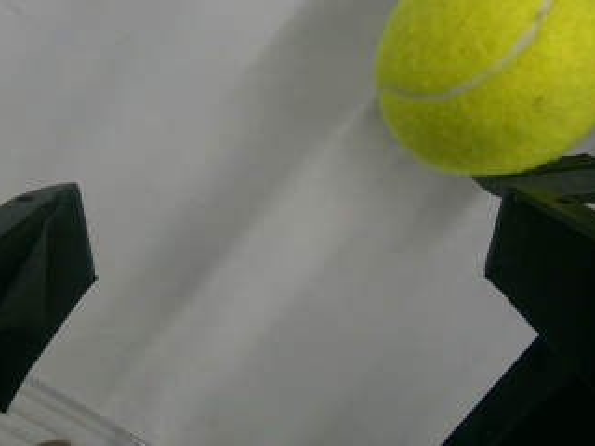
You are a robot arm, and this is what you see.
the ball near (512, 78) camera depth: 9.9 cm
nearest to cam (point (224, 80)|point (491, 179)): Point (491, 179)
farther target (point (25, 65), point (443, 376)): Point (443, 376)
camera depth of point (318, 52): 17.3 cm
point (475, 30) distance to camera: 9.8 cm
